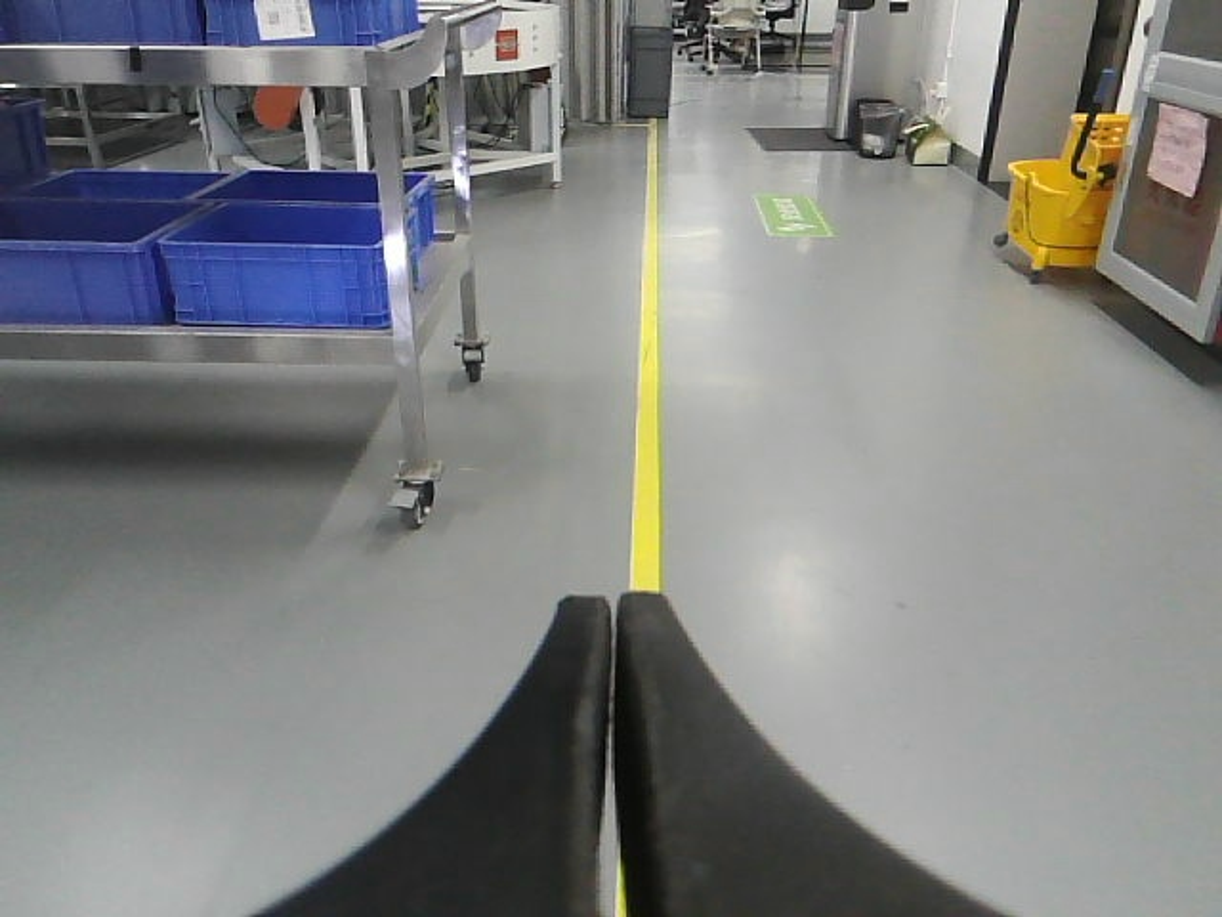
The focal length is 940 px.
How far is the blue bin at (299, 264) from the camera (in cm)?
171.0
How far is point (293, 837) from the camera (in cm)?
121.4
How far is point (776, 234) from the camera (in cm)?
393.2
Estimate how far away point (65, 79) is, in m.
1.532
